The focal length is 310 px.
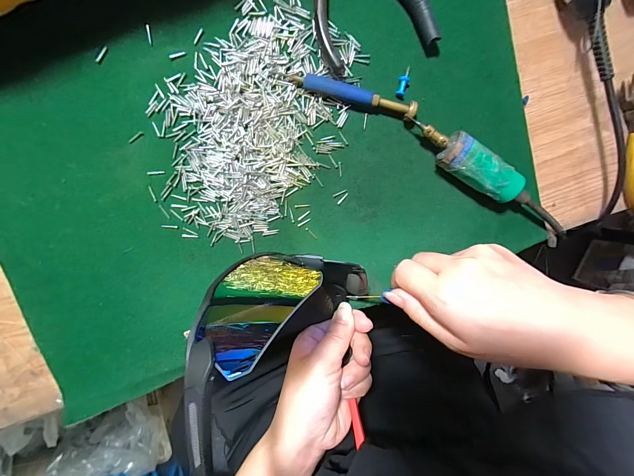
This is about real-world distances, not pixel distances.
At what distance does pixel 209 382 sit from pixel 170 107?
0.195 metres

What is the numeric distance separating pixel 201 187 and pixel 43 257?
131 millimetres

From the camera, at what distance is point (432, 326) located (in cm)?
20.2

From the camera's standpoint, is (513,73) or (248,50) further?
(513,73)

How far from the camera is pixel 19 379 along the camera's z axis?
9.55 inches

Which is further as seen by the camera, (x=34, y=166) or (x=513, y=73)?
(x=513, y=73)

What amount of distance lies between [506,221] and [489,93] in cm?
10.7

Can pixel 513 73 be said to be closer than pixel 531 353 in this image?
No

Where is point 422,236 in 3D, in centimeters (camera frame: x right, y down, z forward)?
(9.0, -0.2, 26.1)

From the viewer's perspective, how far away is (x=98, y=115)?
224 millimetres

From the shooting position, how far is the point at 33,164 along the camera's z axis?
0.222 metres

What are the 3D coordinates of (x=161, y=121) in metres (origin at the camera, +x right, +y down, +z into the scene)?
(-0.115, -0.086, 0.227)

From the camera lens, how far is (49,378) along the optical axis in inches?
9.64

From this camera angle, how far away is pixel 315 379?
222 mm

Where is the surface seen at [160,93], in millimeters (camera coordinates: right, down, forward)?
(-113, -105, 223)

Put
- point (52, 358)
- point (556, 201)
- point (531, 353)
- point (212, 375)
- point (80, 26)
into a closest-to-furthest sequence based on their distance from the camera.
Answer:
point (212, 375) < point (531, 353) < point (80, 26) < point (52, 358) < point (556, 201)

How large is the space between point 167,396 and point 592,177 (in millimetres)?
900

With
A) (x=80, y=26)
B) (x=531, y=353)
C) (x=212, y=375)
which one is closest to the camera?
(x=212, y=375)

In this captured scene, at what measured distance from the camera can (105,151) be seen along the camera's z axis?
0.746ft

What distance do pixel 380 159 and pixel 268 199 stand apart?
0.313 ft

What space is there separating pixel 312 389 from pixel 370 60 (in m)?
0.250

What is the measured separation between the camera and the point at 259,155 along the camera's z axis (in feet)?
0.773

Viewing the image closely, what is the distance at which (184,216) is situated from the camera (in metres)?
0.238
